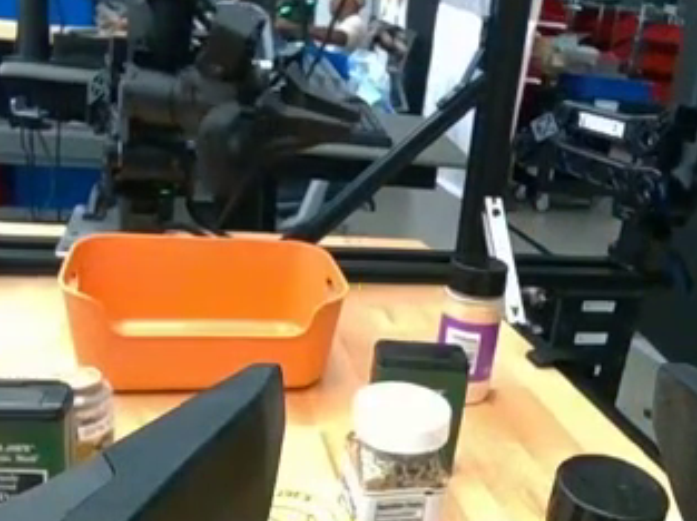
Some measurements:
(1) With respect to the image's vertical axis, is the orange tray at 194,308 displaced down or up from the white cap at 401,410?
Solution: up
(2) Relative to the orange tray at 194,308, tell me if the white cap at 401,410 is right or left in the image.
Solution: right
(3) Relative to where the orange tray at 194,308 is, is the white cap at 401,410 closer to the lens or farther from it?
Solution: closer
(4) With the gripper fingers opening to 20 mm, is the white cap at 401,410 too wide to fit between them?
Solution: Yes
